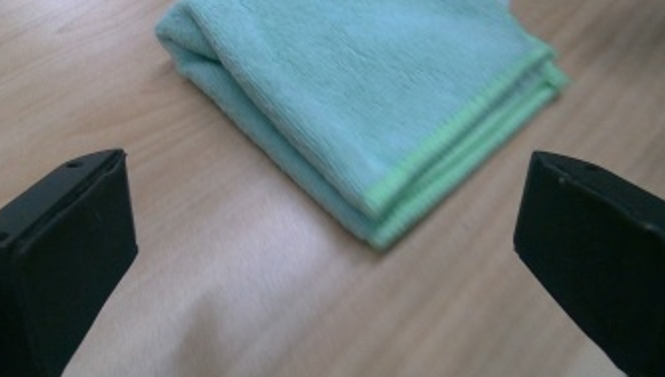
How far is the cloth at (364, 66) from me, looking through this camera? 163mm, roughly.
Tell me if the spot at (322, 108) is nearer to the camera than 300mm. Yep.
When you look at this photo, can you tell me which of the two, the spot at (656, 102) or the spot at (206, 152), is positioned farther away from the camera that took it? The spot at (656, 102) is farther.
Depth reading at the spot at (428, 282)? Somewhere near 150mm.
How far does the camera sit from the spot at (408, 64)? Roughly 166mm from the viewpoint.
